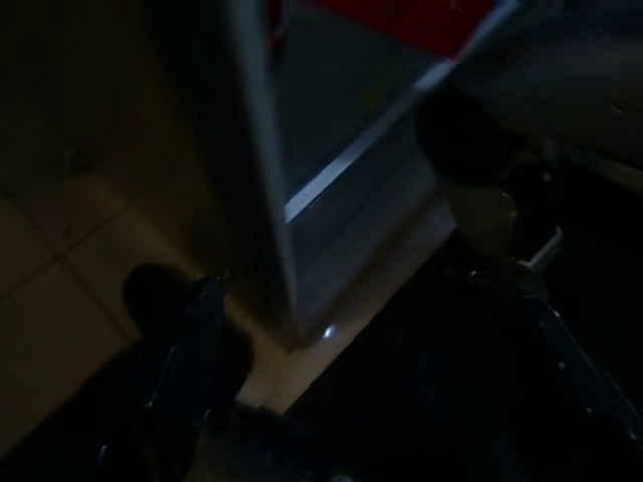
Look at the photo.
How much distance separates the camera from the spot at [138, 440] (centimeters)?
6.5 centimeters
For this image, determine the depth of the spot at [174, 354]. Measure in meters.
0.075 meters
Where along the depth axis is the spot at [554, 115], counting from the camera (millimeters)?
239 millimeters
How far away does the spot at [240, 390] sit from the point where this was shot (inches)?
23.3 inches
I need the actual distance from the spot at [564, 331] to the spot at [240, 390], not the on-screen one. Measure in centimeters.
58.2 centimeters
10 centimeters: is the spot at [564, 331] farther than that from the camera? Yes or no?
no
